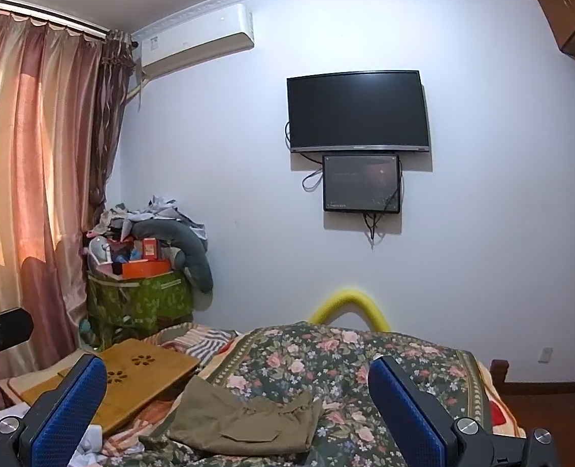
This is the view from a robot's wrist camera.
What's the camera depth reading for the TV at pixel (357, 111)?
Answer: Approx. 1.52 metres.
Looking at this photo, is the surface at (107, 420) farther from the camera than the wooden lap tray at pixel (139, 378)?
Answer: No.
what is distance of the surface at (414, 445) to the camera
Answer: Approx. 0.08 metres.
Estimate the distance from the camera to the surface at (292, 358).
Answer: Approx. 0.86 metres.
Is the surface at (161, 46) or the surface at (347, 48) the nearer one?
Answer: The surface at (347, 48).
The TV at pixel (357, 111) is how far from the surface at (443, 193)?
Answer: Approx. 0.60 metres.
